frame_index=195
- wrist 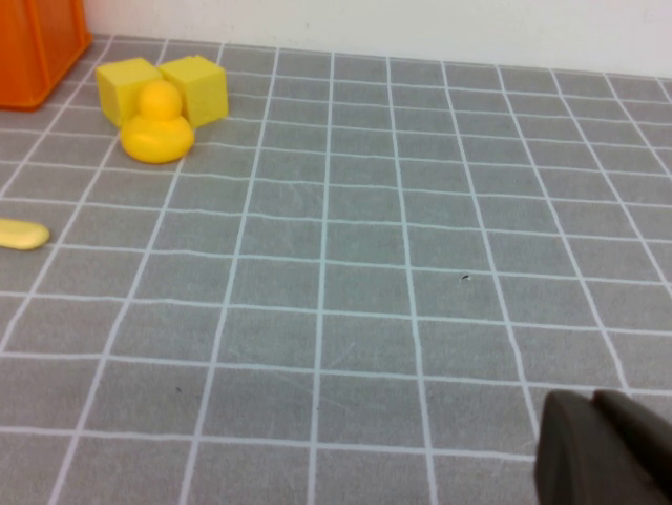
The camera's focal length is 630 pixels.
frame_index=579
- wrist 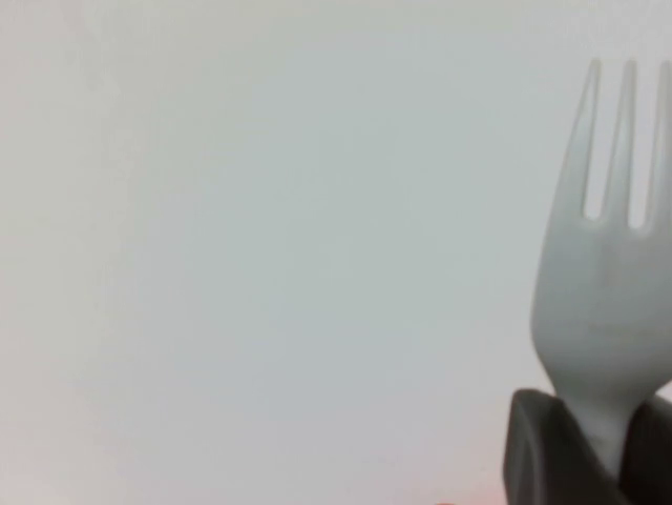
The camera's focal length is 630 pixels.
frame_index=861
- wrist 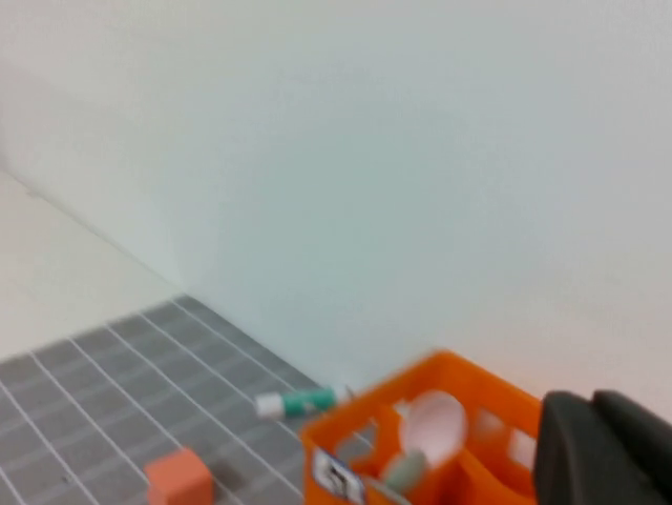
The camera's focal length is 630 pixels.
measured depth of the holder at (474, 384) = 459 mm
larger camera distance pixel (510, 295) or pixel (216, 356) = Pixel (216, 356)
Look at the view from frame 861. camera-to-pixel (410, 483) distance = 351 mm
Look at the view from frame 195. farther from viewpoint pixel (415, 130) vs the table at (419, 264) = Pixel (415, 130)
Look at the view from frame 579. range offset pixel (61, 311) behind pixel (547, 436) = 436 mm
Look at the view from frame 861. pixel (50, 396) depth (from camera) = 601 mm
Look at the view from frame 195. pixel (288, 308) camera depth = 339 mm
